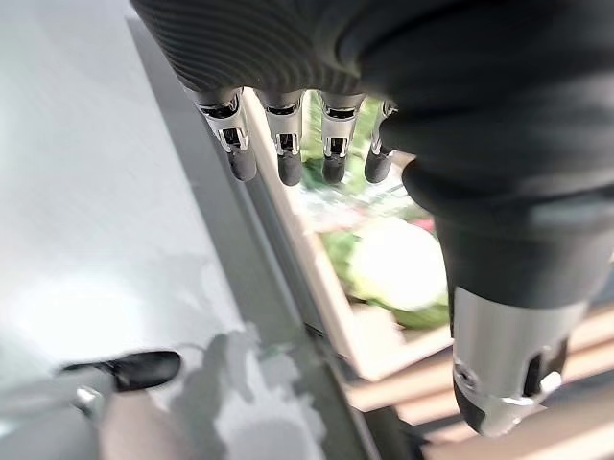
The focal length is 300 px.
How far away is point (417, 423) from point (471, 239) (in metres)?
0.309

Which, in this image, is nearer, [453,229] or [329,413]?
[453,229]

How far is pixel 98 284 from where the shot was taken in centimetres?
55.6

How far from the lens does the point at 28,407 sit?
0.795ft

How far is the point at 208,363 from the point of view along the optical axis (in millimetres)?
598

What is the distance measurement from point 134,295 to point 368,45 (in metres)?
0.638

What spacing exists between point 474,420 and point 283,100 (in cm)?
11.9

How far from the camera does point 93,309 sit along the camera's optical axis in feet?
1.783

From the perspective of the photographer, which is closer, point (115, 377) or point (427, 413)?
point (427, 413)

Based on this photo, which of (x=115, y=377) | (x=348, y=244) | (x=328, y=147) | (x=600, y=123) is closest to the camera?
(x=600, y=123)

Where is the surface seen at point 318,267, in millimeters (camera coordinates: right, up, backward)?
(5, -14, -223)

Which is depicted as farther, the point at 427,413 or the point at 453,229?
the point at 427,413

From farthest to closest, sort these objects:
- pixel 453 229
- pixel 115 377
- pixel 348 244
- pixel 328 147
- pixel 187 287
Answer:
pixel 187 287 > pixel 115 377 > pixel 348 244 > pixel 328 147 > pixel 453 229

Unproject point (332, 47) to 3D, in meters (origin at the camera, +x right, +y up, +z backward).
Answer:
(0.004, 0.041, -0.061)

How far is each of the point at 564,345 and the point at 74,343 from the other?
0.665 m

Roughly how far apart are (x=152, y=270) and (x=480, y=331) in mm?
637

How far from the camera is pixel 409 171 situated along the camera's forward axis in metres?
0.066

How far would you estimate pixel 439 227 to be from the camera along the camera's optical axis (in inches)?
2.59

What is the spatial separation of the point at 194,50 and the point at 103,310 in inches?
24.10

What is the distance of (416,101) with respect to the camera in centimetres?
5.5

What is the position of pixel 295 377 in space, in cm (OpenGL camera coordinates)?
(-3.6, -28.3, -66.4)

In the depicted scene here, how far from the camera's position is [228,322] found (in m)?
0.634

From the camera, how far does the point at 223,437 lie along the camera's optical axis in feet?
1.886
